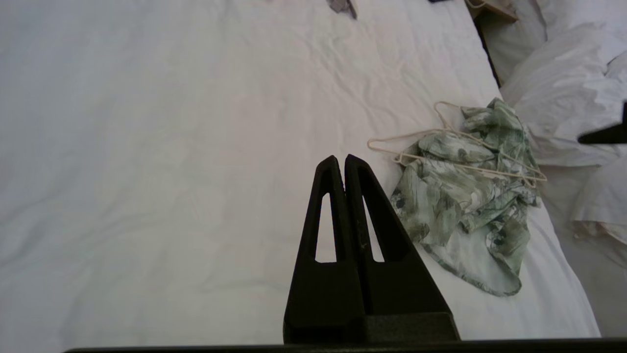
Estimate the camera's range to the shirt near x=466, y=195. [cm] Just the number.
55.2
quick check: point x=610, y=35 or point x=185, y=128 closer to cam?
point x=185, y=128
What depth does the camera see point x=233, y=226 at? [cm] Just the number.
43.9
